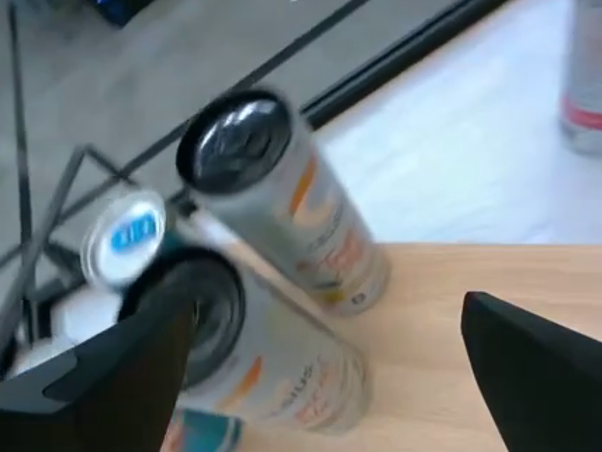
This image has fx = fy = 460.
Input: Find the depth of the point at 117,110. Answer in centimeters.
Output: Depth: 235.5 cm.
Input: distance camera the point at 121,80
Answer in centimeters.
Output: Roughly 247.1 cm from the viewpoint.
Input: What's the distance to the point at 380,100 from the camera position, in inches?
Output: I'd estimate 16.6 in.
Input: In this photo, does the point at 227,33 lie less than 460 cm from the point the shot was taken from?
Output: yes
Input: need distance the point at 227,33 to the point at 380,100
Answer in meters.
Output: About 2.001 m.
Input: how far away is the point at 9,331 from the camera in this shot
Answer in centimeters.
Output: It's about 44.3 cm away.
